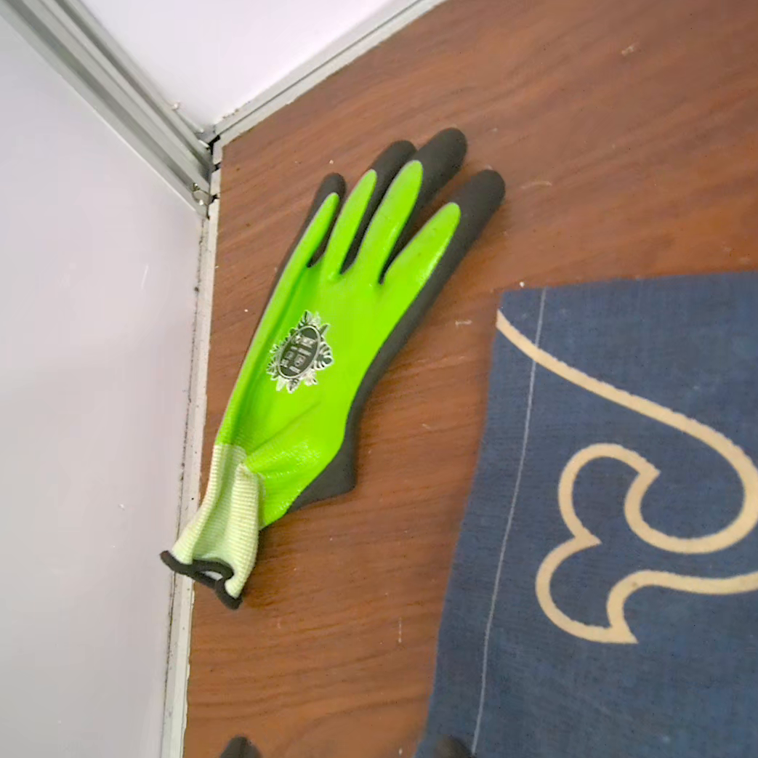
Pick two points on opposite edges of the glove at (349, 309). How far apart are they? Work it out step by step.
Real size ≈ 24.0 cm
Edge pixels: (208, 585), (442, 131)
Apparent size = √((442 − 208)² + (585 − 131)²) = 511 px
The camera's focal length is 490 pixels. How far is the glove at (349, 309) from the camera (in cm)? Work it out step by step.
Distance from the camera = focal length × real size / apparent size = 490 × 24.0 / 511 = 23.0 cm
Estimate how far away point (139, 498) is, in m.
0.325
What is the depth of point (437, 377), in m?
0.225
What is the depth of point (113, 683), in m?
0.287
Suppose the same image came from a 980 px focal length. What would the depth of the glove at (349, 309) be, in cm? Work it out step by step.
Distance from the camera = focal length × real size / apparent size = 980 × 24.0 / 511 = 46.0 cm
